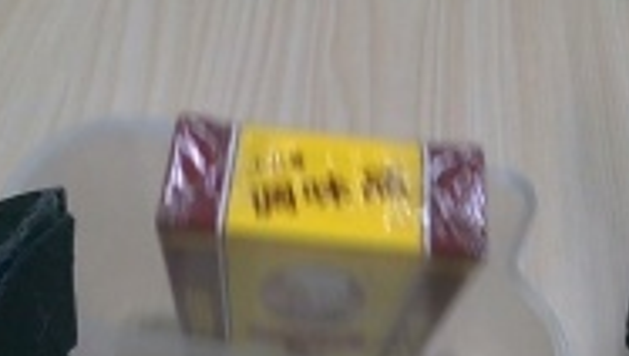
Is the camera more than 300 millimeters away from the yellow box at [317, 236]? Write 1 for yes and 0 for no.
0

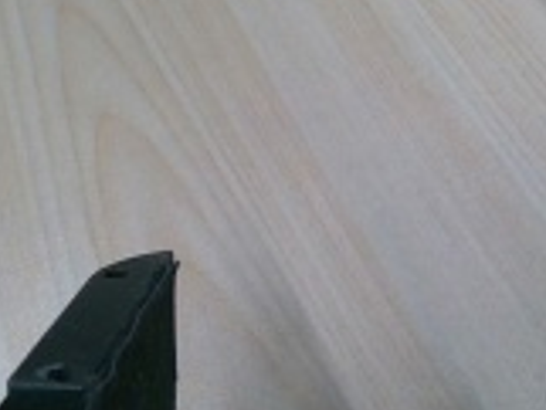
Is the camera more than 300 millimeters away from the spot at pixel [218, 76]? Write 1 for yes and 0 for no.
0

